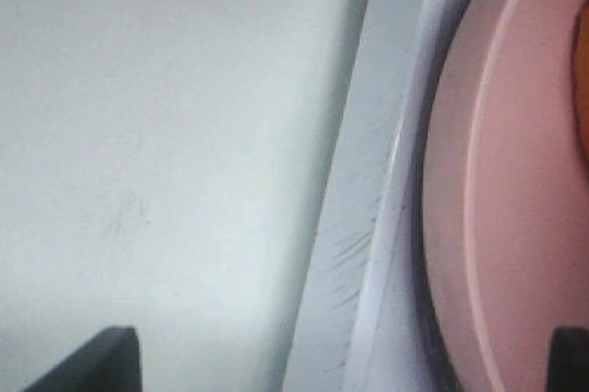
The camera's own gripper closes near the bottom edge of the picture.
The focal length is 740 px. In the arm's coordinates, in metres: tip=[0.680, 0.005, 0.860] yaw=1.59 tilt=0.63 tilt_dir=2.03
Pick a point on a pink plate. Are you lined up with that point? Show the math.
Pink plate: pixel (533, 255)
Going straight down, the gripper lands at: (127, 258)
Gap right in the picture: about 0.109 m
Gap up in the picture: about -0.002 m
Picture right, in the arm's axes = (cos(yaw), sin(yaw)) = (cos(1.59), sin(1.59)) = (-0.019, 1.000)
Picture up, in the arm's axes = (-sin(yaw), cos(yaw)) = (-1.000, -0.019)
Move = gap right * picture right + gap up * picture up = 0.109 * (-0.019, 1.000) + (-0.002) * (-1.000, -0.019) = (0.000, 0.109) m
New position = tip + move = (0.680, 0.005) + (0.000, 0.109) = (0.680, 0.114) m
Distance to move = sqrt(0.000^2 + 0.109^2) = 0.109 m
Lined up (within 0.02 m)? 0.109 >= 0.02, so no
